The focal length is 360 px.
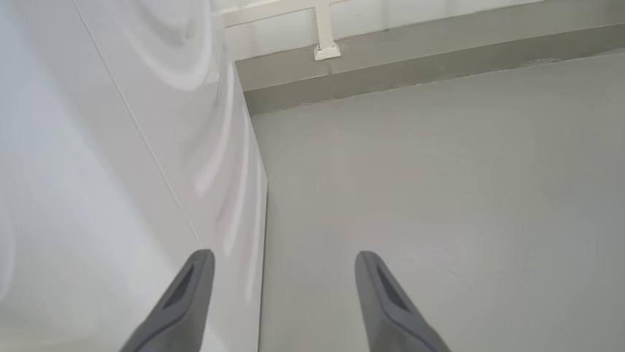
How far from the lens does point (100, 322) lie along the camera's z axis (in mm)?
306

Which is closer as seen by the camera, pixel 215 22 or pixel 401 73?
pixel 215 22

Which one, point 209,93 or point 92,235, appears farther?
point 209,93

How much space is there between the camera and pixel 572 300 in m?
0.488

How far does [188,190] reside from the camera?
1.060 feet

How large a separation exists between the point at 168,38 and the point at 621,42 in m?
1.140

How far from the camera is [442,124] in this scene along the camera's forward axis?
2.886 feet

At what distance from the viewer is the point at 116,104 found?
0.229 meters

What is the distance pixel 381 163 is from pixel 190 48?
0.496 meters

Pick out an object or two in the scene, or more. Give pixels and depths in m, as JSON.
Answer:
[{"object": "white railing", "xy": [321, 7], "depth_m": 1.062}, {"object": "low grey kerb", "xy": [463, 36], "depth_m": 1.078}]

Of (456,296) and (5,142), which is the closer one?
(5,142)

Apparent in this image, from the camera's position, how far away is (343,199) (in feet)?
2.378

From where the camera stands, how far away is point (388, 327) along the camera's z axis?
0.078 m

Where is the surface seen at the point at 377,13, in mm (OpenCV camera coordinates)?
(196, -495, 1210)

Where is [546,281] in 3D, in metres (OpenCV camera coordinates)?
(0.332, 0.150, 0.517)

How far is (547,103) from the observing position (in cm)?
88.0

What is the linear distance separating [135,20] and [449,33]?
102.4cm

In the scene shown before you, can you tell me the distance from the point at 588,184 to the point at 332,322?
509mm
